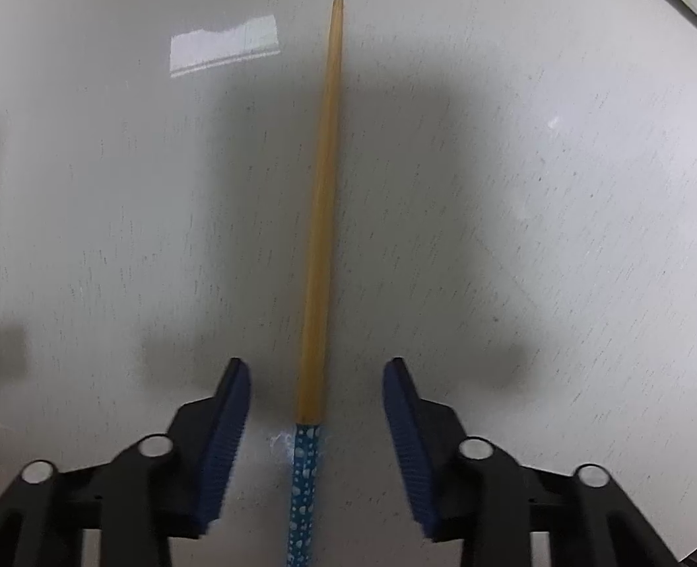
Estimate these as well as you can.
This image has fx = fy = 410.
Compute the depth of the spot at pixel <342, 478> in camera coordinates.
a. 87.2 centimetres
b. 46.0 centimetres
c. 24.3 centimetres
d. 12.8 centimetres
d. 12.8 centimetres
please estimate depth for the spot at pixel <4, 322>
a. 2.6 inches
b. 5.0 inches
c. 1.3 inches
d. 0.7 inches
b. 5.0 inches
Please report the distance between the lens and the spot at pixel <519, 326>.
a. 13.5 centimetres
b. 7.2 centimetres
a. 13.5 centimetres
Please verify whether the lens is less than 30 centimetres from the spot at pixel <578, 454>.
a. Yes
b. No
a. Yes
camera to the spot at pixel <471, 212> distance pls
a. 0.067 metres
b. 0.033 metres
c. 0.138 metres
c. 0.138 metres
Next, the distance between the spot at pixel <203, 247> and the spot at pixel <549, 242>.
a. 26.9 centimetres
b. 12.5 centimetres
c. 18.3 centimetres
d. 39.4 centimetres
b. 12.5 centimetres
